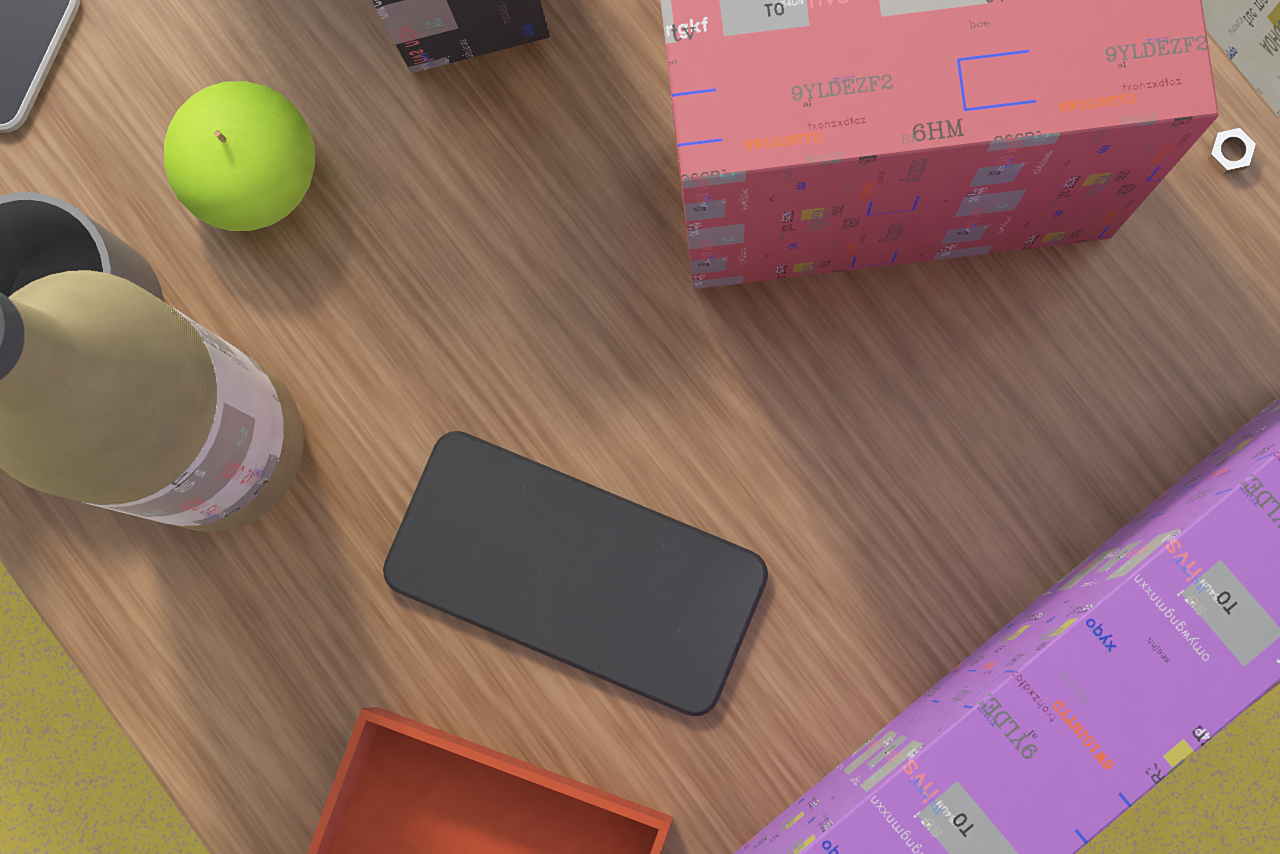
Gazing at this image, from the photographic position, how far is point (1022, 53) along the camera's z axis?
690 millimetres

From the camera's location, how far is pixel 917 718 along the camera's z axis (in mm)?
784

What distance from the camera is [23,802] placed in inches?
67.52

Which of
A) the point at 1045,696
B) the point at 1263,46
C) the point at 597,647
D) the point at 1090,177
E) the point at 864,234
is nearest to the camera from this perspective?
the point at 1045,696

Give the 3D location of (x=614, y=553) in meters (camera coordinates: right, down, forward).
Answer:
(-0.010, 0.052, 0.869)

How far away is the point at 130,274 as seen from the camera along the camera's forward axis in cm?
85.0

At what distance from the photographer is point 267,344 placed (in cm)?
89.4

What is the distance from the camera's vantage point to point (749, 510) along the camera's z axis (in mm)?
877

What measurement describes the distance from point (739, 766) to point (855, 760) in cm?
6.1

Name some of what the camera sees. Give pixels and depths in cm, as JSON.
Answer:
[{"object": "nut", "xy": [1237, 139], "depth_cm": 88.0}, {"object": "phone", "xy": [576, 573], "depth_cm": 86.9}]

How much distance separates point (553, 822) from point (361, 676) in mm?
100

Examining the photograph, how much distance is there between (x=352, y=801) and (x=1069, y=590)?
303 millimetres

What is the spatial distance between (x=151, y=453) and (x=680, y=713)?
27.0 centimetres

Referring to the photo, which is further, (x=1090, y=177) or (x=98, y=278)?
(x=1090, y=177)

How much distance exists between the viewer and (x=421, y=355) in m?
0.891

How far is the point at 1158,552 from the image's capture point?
0.672m

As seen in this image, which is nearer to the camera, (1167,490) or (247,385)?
(247,385)

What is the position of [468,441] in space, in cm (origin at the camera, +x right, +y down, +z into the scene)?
(-7.1, 0.6, 87.7)
